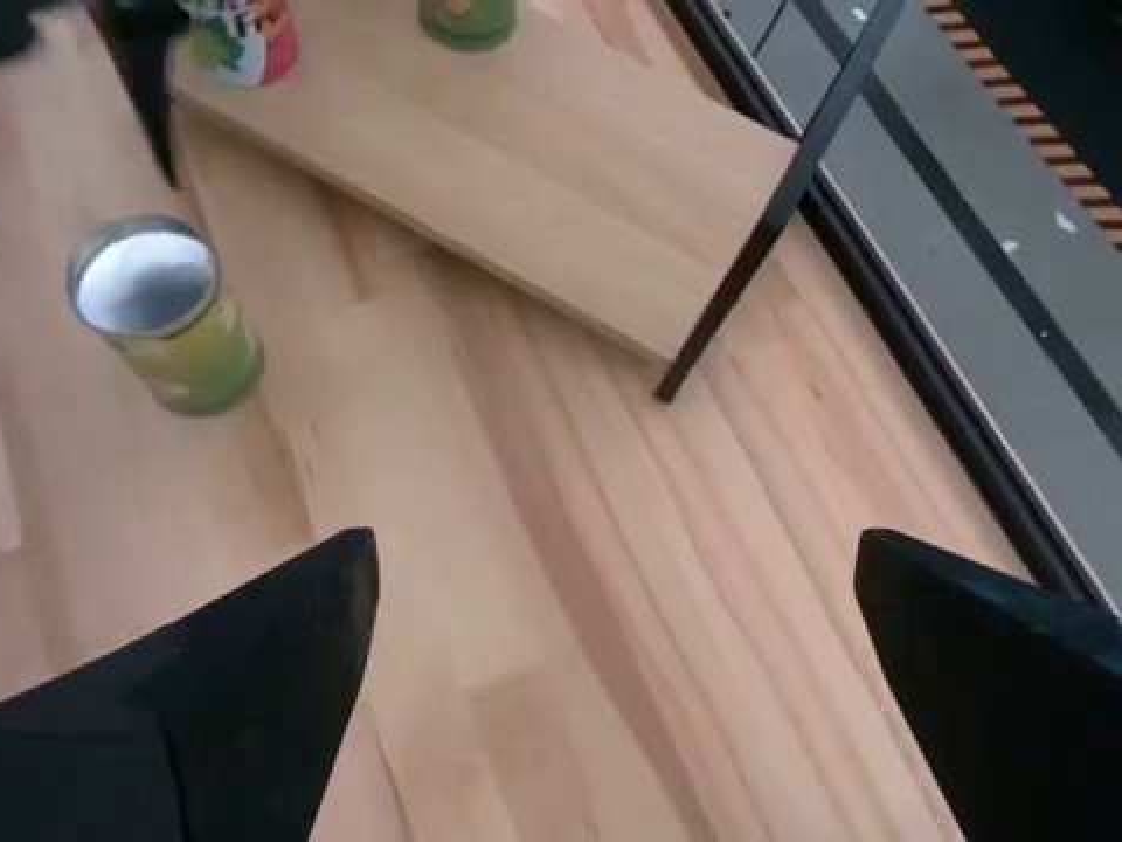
The longest side of the can at <150, 300> is approximately 10.9 cm.
The real width of the can at <150, 300> is roughly 6.2 cm.
The distance between the lens and the can at <150, 300> is 35.8 cm.
